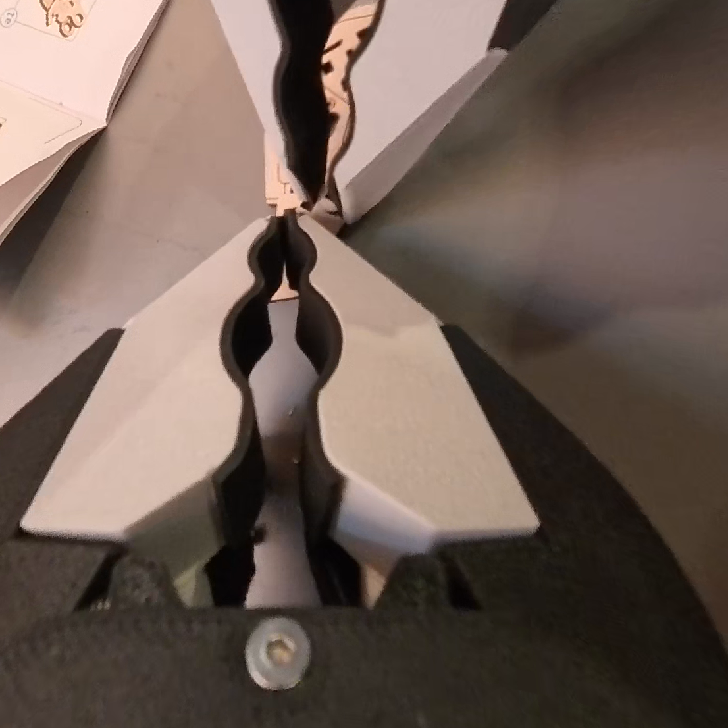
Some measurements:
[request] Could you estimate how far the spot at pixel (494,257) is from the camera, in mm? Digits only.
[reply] 140
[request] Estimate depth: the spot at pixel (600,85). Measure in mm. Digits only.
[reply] 136
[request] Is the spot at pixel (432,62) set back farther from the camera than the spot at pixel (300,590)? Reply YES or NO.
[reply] NO
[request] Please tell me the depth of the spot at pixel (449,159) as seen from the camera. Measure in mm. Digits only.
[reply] 142
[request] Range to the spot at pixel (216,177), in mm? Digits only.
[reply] 153
